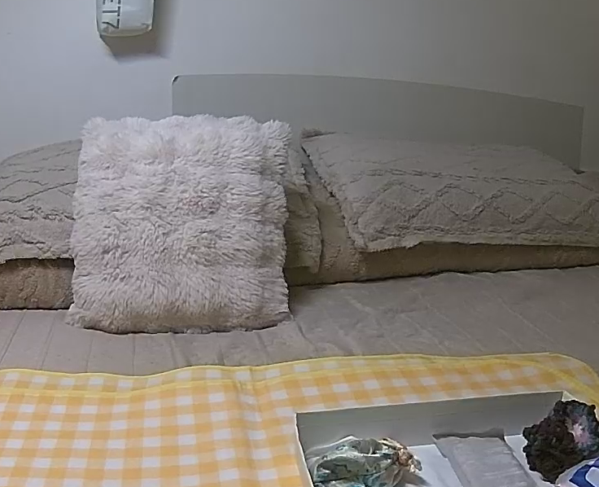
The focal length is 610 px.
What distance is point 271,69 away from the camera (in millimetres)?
1425

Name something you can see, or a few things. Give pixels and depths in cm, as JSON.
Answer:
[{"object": "dark scrunchie", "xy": [565, 428], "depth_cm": 54.4}, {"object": "fluffy cushion", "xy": [181, 223], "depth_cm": 94.3}, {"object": "grey pouch", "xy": [487, 463], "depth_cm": 53.3}, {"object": "green scrunchie", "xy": [357, 466], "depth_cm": 50.1}, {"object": "yellow checked cloth", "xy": [142, 444], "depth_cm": 61.1}]

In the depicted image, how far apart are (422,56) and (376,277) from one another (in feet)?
2.192

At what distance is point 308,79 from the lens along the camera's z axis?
57.18 inches

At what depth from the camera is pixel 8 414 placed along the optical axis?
644 millimetres

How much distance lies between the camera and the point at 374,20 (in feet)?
4.795

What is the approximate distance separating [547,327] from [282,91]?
0.833 m

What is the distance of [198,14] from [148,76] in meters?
0.187

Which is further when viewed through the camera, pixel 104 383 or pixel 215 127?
pixel 215 127

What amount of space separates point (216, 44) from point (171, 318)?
2.460 feet

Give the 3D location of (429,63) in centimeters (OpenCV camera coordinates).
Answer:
(33.2, -48.0, 152.1)

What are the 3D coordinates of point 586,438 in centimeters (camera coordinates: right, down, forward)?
(28.7, 18.0, 53.2)

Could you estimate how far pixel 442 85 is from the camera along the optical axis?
154.2 centimetres

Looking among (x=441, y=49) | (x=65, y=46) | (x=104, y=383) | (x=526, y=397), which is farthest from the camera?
(x=441, y=49)

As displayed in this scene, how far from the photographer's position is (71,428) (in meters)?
0.631

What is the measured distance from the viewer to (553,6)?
1571 millimetres

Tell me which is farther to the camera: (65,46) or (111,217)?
(65,46)

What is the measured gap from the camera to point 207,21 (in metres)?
1.363
